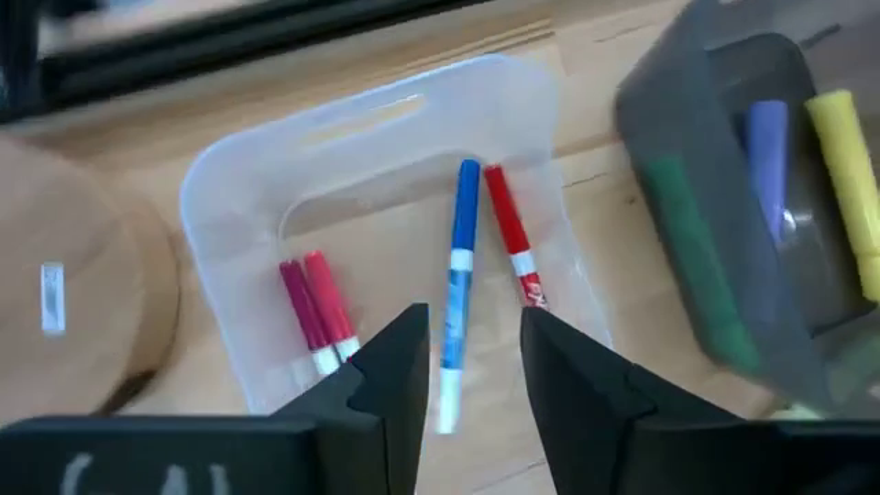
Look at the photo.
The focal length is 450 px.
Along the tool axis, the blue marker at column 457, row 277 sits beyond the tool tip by 4 inches.
